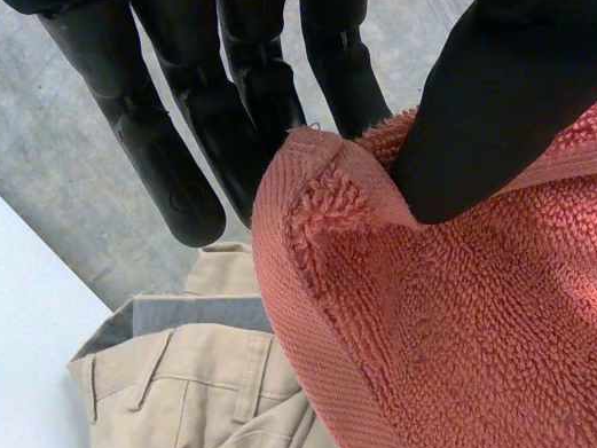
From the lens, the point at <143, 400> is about 27.7 centimeters away.
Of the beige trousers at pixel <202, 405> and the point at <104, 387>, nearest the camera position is the beige trousers at pixel <202, 405>.
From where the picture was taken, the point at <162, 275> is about 59.6 centimeters away.
